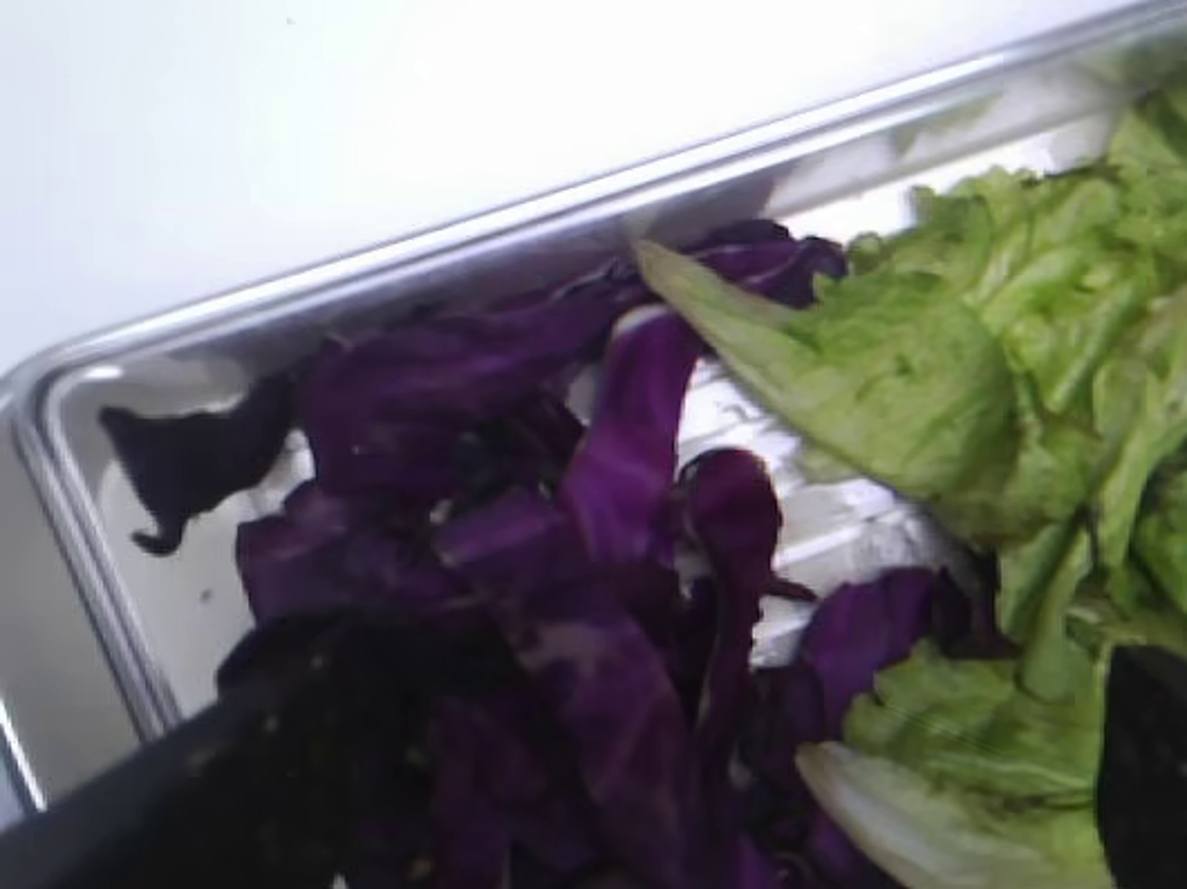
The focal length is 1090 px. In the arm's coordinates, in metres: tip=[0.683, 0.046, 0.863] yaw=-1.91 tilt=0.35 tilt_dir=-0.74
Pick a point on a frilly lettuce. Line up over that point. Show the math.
Frilly lettuce: pixel (1123, 457)
Where the gripper would land: (679, 644)
Gap right in the image ≈ 0.066 m
Gap up in the image ≈ 0.027 m
Image right, in the arm's axes = (cos(yaw), sin(yaw)) = (cos(-1.91), sin(-1.91)) = (-0.333, -0.943)
Image up, in the arm's axes = (-sin(yaw), cos(yaw)) = (0.943, -0.333)
Move = gap right × image right + gap up × image up = 0.066 × (-0.333, -0.943) + 0.027 × (0.943, -0.333) = (0.003, -0.071) m
New position = tip + move = (0.683, 0.046) + (0.003, -0.071) = (0.686, -0.025) m
Distance to move = √(0.003² + (-0.071)²) = 0.071 m
Lined up already (within 0.02 m)? 0.071 ≥ 0.02, so no
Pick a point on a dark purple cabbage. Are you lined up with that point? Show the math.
Dark purple cabbage: pixel (561, 726)
Where the gripper would land: (679, 644)
Gap right in the image ≈ -0.018 m
Gap up in the image ≈ -0.009 m
Image right, in the arm's axes = (cos(yaw), sin(yaw)) = (cos(-1.91), sin(-1.91)) = (-0.333, -0.943)
Image up, in the arm's axes = (-sin(yaw), cos(yaw)) = (0.943, -0.333)
Move = gap right × image right + gap up × image up = -0.018 × (-0.333, -0.943) + (-0.009) × (0.943, -0.333) = (-0.002, 0.020) m
New position = tip + move = (0.683, 0.046) + (-0.002, 0.020) = (0.681, 0.066) m
Distance to move = √((-0.002)² + 0.020²) = 0.02010 m
Lined up (within 0.02 m)? 0.02010 ≥ 0.02, so no
